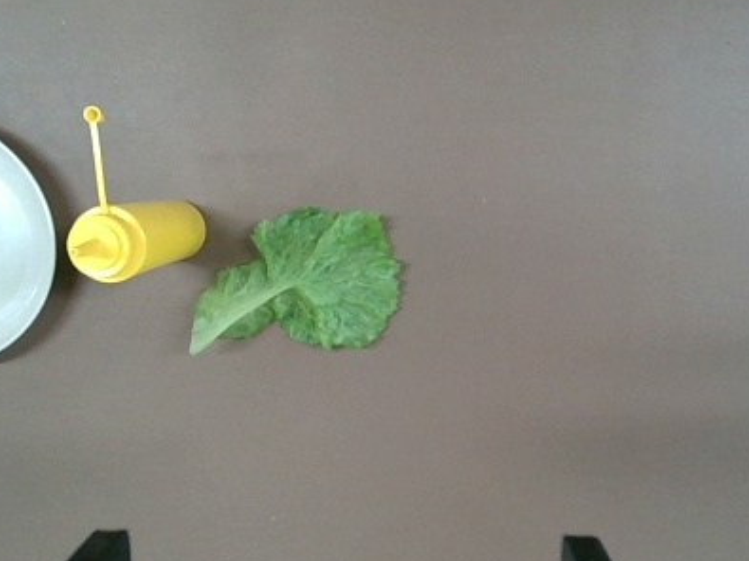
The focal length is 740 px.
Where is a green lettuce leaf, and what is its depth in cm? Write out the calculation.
Position in the image: (323, 277)
Opposite edges: (214, 282), (396, 276)
Span in pixels = sqrt((396 - 214)**2 + (282 - 276)**2) = 182 px
Physical span ~ 14.2 cm
Distance from the camera = focal length * physical span / span in pixels = 740 * 14.2 / 182 = 57.7 cm
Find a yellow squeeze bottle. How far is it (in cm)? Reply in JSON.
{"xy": [120, 243], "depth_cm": 43.5}
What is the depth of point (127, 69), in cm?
56.8
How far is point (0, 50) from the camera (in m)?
0.567
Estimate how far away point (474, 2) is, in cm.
55.7
